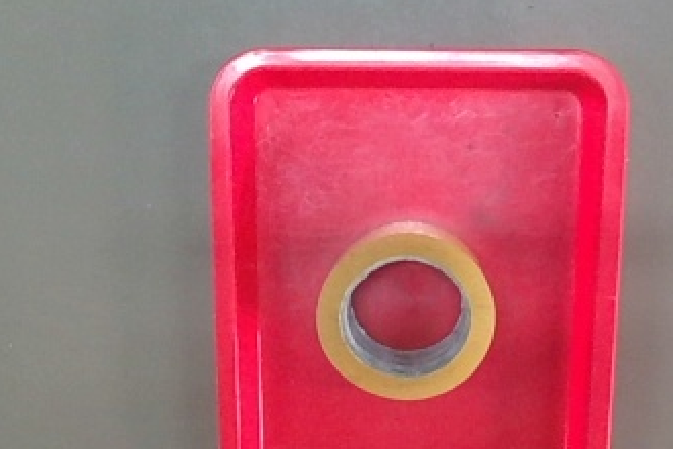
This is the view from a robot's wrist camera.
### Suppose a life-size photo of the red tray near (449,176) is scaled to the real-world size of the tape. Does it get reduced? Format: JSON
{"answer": "yes"}

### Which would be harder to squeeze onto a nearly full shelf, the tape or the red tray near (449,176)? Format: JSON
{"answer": "the red tray"}

